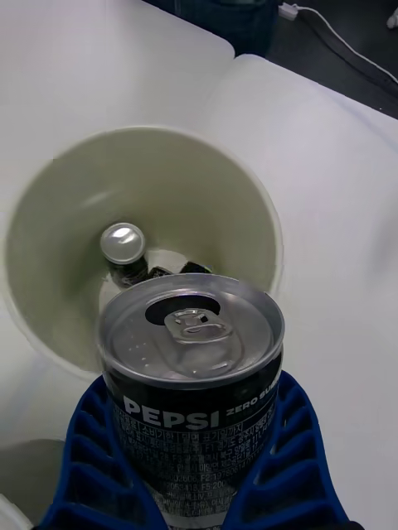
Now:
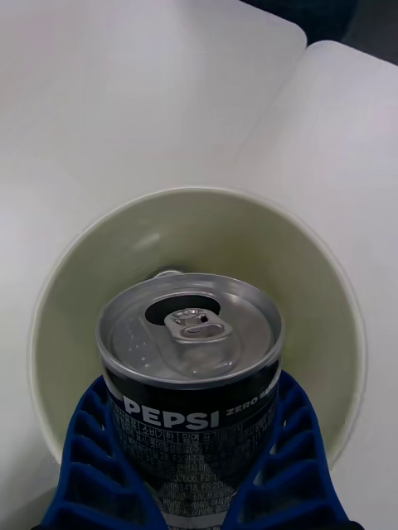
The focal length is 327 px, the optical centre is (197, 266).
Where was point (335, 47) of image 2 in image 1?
[260, 61]
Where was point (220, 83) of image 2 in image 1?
[162, 82]
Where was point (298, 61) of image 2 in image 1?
[229, 69]
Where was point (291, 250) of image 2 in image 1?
[224, 183]
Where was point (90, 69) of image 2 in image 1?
[39, 62]
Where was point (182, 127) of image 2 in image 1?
[129, 118]
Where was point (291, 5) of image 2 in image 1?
[221, 24]
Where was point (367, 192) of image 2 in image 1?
[290, 174]
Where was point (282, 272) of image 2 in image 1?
[219, 209]
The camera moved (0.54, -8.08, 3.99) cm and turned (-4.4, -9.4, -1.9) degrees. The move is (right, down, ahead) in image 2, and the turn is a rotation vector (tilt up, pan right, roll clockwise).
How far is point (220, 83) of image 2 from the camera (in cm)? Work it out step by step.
In image 1: (162, 82)
Lens distortion: small
Corrected for the turn = (162, 82) rotated by (4.4, 9.4, 1.9) degrees = (222, 48)
Disparity in y = 48 - 83 = -35 px
Pixels from centre = 48 - 266 = -218 px
Depth = (focal length · move down - pixels from centre · move ahead) / disparity = (327 · (-8.08) - (-218) · 3.99) / (-35) = (-2642.16 - (-869.82)) / (-35) = -1772.34 / (-35) = 50.6 cm
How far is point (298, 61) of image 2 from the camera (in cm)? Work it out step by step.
In image 1: (229, 69)
Lens distortion: small
Corrected for the turn = (229, 69) rotated by (4.4, 9.4, 1.9) degrees = (295, 28)
Disparity in y = 28 - 61 = -33 px
Pixels from centre = 28 - 266 = -238 px
Depth = (focal length · move down - pixels from centre · move ahead) / disparity = (327 · (-8.08) - (-238) · 3.99) / (-33) = (-2642.16 - (-949.62)) / (-33) = -1692.54 / (-33) = 51.3 cm
